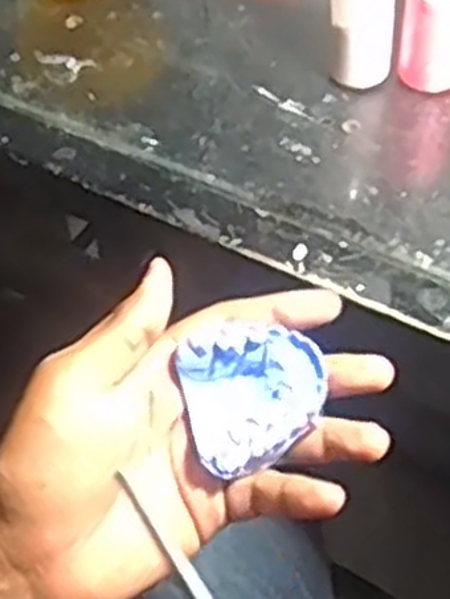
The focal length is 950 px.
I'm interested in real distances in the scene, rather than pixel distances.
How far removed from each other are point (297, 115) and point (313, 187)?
61 millimetres

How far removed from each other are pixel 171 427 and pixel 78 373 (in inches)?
1.98

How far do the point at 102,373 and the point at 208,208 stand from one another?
0.555 ft

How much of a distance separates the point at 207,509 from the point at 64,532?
0.060m

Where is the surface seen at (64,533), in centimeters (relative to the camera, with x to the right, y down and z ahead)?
(-5.8, 8.5, 36.0)

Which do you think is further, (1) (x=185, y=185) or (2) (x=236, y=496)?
(1) (x=185, y=185)

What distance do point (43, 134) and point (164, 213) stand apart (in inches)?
3.87

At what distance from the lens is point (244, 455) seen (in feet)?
1.232

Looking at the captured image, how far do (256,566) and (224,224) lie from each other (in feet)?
0.741

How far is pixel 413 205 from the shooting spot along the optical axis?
1.697ft

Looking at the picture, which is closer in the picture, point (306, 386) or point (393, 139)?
point (306, 386)

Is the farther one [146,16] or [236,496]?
[146,16]

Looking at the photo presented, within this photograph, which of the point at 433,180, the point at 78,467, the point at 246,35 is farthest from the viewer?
the point at 246,35

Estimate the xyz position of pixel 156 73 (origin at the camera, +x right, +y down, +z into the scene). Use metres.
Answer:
(-0.043, -0.142, 0.595)

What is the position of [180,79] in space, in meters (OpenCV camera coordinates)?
(-0.028, -0.137, 0.588)

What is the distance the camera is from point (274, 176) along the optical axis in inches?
21.08

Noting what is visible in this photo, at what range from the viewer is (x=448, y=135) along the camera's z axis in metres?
0.551

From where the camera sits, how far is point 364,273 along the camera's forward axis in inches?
19.41

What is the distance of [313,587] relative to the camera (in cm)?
63.5

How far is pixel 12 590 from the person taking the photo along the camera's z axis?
362 mm

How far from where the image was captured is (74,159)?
551 mm

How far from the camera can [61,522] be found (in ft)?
1.175

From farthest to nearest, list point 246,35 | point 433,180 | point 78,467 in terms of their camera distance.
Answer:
point 246,35 > point 433,180 > point 78,467
